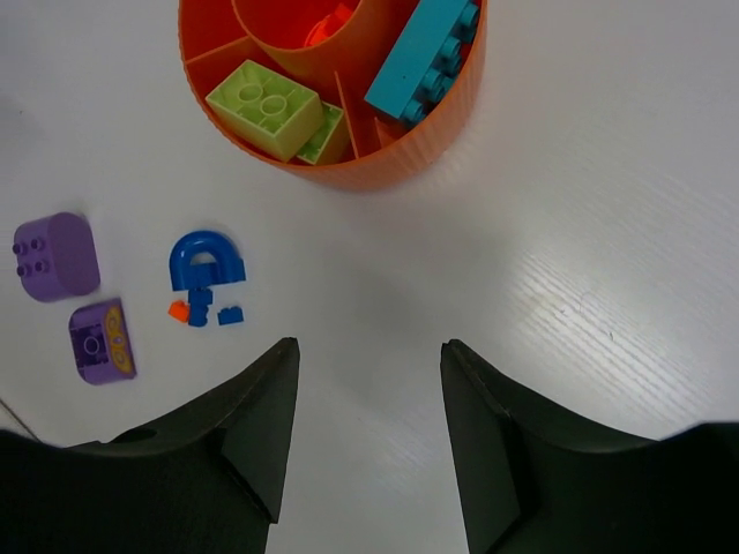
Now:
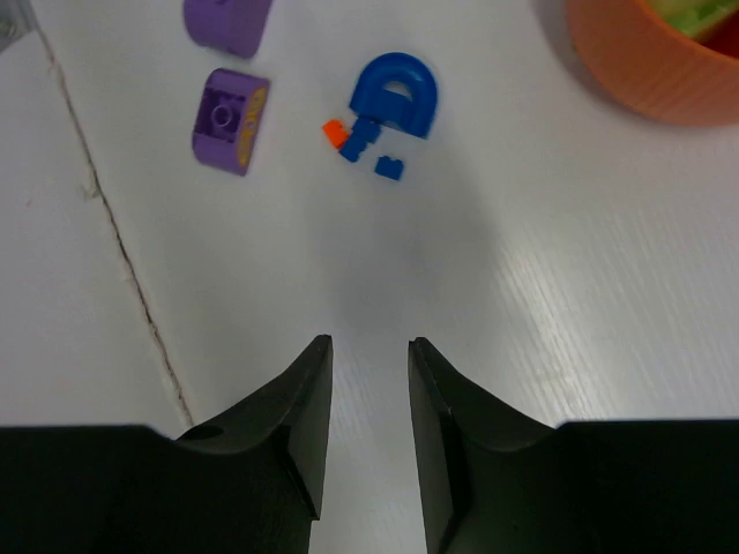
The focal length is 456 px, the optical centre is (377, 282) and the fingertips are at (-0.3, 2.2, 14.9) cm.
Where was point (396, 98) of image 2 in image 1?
[203, 266]
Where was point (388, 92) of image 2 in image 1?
[196, 265]
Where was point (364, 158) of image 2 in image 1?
[210, 318]
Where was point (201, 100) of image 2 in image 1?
[72, 342]
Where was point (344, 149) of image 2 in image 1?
[191, 320]
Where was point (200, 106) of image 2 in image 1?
[73, 347]
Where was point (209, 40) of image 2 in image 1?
[55, 297]
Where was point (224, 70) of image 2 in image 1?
[80, 310]
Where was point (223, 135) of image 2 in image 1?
[100, 358]
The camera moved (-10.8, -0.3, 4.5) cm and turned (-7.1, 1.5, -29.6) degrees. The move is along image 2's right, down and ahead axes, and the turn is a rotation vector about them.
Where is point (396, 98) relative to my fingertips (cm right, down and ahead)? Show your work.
Match in image 1: (203, 266)
Lens distortion: small
Corrected for the turn = (203, 266) rotated by (7.1, -1.5, 29.6) degrees = (232, 121)
Parallax in x = 232 - 396 = -164 px
Pixels from centre = 232 - 377 = -145 px
Depth = (focal length * move right - pixels from centre * move ahead) / parallax = (456 * (-10.8) - (-145) * 4.5) / (-164) = (-4924.8 - (-652.5)) / (-164) = -4272.3 / (-164) = 26.1 cm
Right of the camera = (x - centre x) * depth / focal length = (396 - 377) * 26.1 / 456 = 1.1 cm
Down from the camera = (y - centre y) * depth / focal length = (98 - 282) * 26.1 / 456 = -10.5 cm
Offset = (right, down, depth) - fingertips = (1.1, -10.5, 26.1) - (-0.3, 2.2, 14.9) = (1.4, -12.7, 11.2) cm
Between the fingers? no
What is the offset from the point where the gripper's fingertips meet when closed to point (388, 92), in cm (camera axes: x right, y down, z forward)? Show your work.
Match in image 1: (196, 265)
Lens distortion: small
Corrected for the turn = (196, 265) rotated by (7.1, -1.5, 29.6) degrees = (226, 116)
Parallax in x = 226 - 388 = -162 px
Pixels from centre = 226 - 377 = -151 px
Depth = (focal length * move right - pixels from centre * move ahead) / parallax = (456 * (-10.8) - (-151) * 4.5) / (-162) = (-4924.8 - (-679.5)) / (-162) = -4245.3 / (-162) = 26.2 cm
Right of the camera = (x - centre x) * depth / focal length = (388 - 377) * 26.2 / 456 = 0.6 cm
Down from the camera = (y - centre y) * depth / focal length = (92 - 282) * 26.2 / 456 = -10.9 cm
Offset = (right, down, depth) - fingertips = (0.6, -10.9, 26.2) - (-0.3, 2.2, 14.9) = (0.9, -13.1, 11.3) cm
Between the fingers? no
